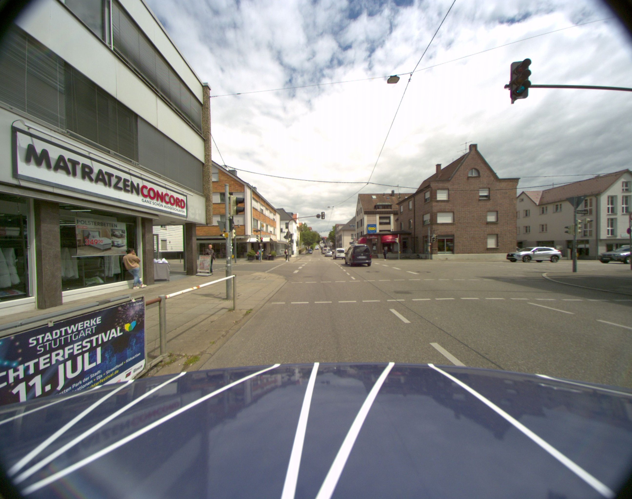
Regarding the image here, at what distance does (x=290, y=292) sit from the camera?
29.7 feet

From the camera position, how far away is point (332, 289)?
9.46 meters

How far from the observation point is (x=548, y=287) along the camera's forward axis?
8973mm

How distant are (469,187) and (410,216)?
8812mm

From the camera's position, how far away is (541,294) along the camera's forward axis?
7795mm

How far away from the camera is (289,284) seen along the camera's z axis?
36.3ft

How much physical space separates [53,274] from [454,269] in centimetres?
2008

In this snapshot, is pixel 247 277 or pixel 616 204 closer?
pixel 247 277

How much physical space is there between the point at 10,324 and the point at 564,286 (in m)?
17.5

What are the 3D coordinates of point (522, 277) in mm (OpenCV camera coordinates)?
(11318, 1405, 12227)

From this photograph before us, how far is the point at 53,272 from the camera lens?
5.73 m

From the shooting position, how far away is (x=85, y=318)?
5.29 meters

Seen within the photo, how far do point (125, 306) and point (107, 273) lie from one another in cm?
327

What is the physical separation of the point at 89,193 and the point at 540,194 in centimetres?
5105

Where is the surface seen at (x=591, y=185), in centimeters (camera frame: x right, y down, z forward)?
(3499, -845, 2835)

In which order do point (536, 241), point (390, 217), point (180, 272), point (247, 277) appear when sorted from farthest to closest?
point (390, 217), point (536, 241), point (180, 272), point (247, 277)

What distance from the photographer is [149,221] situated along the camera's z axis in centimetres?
870

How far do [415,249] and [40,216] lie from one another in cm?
3544

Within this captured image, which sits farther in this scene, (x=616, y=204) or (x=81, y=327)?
(x=616, y=204)

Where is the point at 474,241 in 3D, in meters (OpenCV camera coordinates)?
(19.88, -1.33, 28.06)

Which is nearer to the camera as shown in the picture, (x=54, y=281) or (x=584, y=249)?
(x=54, y=281)

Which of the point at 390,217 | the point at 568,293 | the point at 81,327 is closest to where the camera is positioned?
the point at 81,327

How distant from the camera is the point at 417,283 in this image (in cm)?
1024
